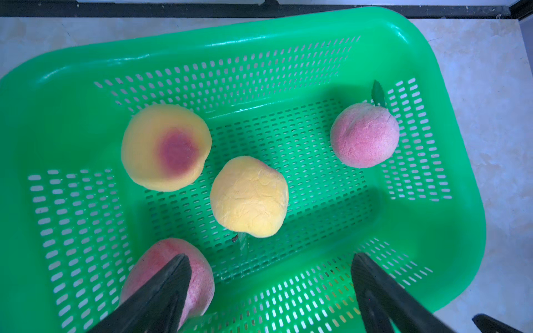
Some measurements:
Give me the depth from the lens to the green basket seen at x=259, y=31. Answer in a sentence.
The z-distance from the camera to the green basket seen at x=259, y=31 is 14.4 centimeters.
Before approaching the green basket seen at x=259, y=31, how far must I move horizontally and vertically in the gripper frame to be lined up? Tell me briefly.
Go 0.7 centimeters to the left and 10.6 centimeters up.
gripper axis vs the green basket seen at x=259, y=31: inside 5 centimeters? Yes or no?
no
